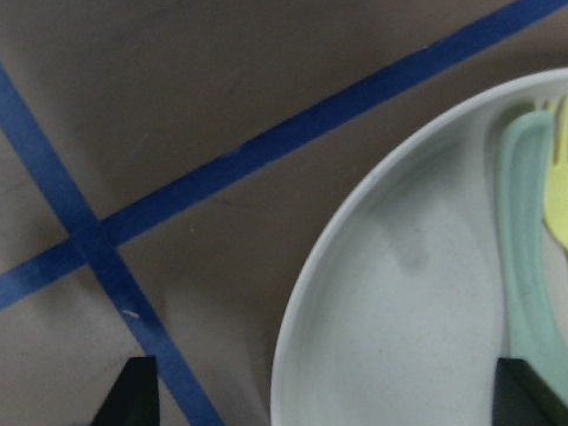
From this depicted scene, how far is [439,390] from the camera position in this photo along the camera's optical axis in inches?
8.76

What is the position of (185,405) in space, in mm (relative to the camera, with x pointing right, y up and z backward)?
(-37, -71, -208)

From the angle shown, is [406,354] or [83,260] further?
[406,354]

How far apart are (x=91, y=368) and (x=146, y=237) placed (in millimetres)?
52

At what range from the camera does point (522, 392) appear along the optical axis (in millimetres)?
124

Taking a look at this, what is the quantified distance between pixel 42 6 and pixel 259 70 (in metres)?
0.070

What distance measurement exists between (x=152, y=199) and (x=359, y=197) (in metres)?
0.069

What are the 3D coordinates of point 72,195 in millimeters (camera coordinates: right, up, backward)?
(-70, 6, -182)

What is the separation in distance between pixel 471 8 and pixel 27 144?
15.6cm

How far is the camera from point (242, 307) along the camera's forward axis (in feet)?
0.663

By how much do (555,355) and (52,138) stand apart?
197 mm

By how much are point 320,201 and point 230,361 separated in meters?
0.068

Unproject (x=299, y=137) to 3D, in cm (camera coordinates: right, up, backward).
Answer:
(0.5, 2.6, -19.1)

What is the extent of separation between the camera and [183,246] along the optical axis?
0.631 ft

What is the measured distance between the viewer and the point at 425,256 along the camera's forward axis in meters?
0.207

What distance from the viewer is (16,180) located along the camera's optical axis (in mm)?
178

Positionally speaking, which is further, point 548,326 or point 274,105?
point 548,326

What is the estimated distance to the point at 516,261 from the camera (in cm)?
20.7

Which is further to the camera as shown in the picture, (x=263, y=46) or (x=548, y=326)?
(x=548, y=326)

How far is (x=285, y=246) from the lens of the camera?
199mm

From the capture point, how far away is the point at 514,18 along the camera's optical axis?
0.196 meters
